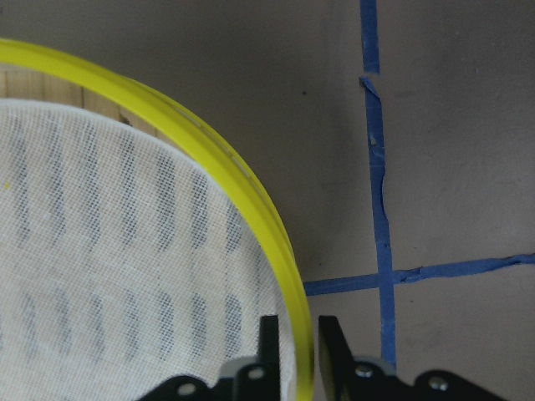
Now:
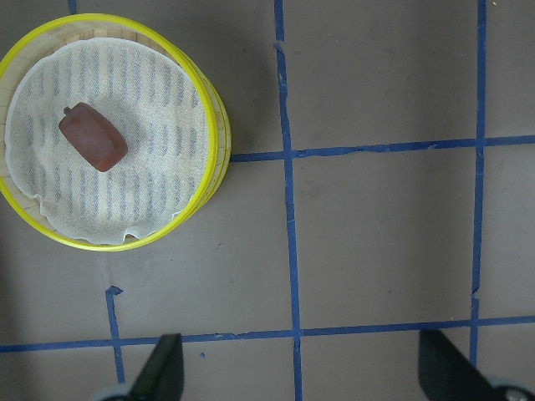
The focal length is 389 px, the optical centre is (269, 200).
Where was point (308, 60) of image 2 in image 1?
[425, 107]
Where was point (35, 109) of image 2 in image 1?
out of view
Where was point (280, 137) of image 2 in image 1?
[372, 250]
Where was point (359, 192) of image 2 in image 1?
[510, 334]
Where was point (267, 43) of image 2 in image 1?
[346, 79]
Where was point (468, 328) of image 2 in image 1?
out of view
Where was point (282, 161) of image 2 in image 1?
[376, 289]
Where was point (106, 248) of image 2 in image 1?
out of view
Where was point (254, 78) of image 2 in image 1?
[323, 146]
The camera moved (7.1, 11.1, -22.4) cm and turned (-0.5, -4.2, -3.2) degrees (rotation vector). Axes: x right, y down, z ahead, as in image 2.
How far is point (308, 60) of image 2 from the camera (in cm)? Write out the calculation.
Match in image 1: (425, 107)
Lens distortion: small
Corrected for the turn = (425, 107) rotated by (0.5, 4.2, 3.2) degrees = (465, 110)
Parallax in x = 465 − 308 = 157 px
Pixels from centre = 465 − 269 = 196 px
Depth = (focal length × move right − pixels from centre × move ahead) / parallax = (389 × 7.1 − 196 × (-22.4)) / 157 = (2761.9 − (-4390.4)) / 157 = 7152.3 / 157 = 45.6 cm
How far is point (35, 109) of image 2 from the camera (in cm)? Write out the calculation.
Match in image 1: out of view, so can't triangulate
Depth ≈ 38.4 cm
